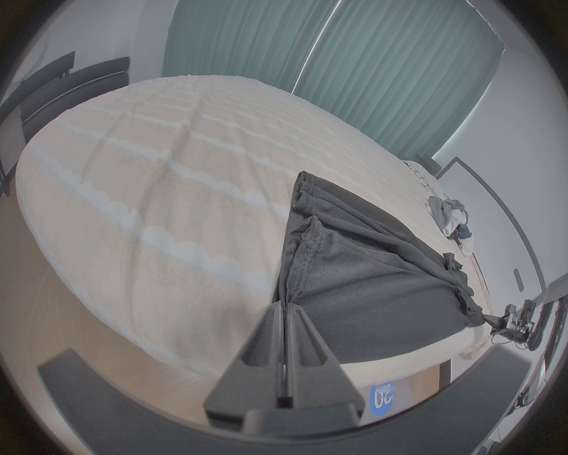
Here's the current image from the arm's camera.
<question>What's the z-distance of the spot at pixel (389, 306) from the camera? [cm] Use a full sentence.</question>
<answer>From the viewpoint of this photo, the spot at pixel (389, 306) is 13.7 cm away.</answer>
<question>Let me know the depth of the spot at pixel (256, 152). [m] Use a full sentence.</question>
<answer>From the lens, the spot at pixel (256, 152) is about 0.205 m away.</answer>
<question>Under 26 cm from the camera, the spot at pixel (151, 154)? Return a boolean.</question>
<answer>True</answer>
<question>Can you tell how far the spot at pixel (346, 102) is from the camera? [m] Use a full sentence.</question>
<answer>The spot at pixel (346, 102) lies at roughly 1.154 m from the camera.</answer>
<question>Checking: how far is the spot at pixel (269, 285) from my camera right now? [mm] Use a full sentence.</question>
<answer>Relative to the camera, the spot at pixel (269, 285) sits at a depth of 109 mm.</answer>
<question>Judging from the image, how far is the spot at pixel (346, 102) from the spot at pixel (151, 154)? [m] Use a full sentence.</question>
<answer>The vector from the spot at pixel (346, 102) to the spot at pixel (151, 154) has a length of 1.690 m.</answer>
